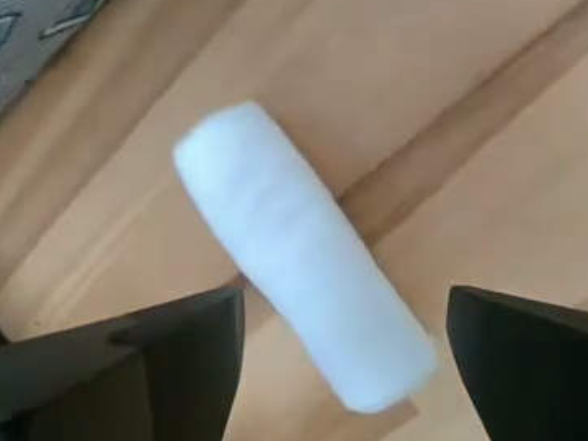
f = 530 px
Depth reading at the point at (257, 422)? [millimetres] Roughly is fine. about 165 millimetres
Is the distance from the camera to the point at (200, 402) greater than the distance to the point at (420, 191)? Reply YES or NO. NO
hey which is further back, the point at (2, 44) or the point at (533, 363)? the point at (2, 44)
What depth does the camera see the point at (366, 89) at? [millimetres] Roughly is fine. about 136 millimetres
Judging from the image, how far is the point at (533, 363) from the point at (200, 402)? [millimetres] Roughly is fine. about 50 millimetres
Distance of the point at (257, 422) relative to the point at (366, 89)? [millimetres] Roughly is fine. about 105 millimetres
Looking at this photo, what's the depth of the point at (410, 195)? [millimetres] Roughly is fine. about 137 millimetres
